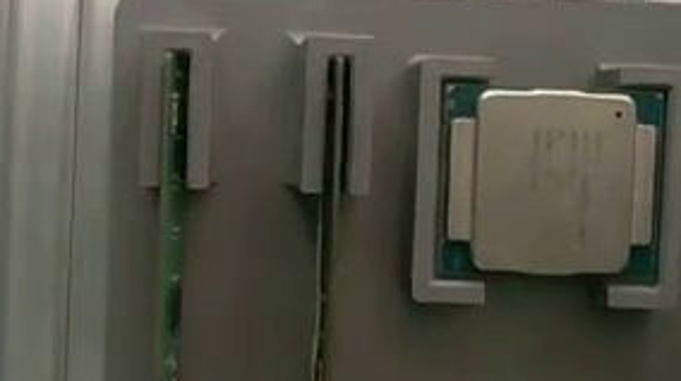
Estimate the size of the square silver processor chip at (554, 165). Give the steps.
Actual span ≈ 4.3 cm
Endpoints: (551, 274), (557, 92)
Span in pixels = √((557 - 551)² + (274 - 92)²) = 182 px
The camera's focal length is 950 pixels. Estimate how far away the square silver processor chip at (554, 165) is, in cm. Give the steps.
Depth = focal length · actual span / span in pixels = 950 · 4.3 / 182 = 22.4 cm
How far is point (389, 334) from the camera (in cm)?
23.5
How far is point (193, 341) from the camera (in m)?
0.23
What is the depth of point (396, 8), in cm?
23.4
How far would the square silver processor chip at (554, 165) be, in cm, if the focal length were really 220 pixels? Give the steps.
Depth = focal length · actual span / span in pixels = 220 · 4.3 / 182 = 5.2 cm
